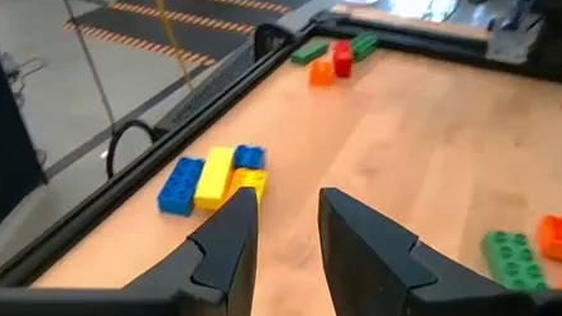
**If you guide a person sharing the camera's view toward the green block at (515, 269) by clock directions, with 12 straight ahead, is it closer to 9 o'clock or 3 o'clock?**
3 o'clock

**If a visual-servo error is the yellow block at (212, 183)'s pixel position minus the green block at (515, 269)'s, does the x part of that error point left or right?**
left

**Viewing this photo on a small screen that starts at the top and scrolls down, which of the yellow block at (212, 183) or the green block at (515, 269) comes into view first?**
the yellow block

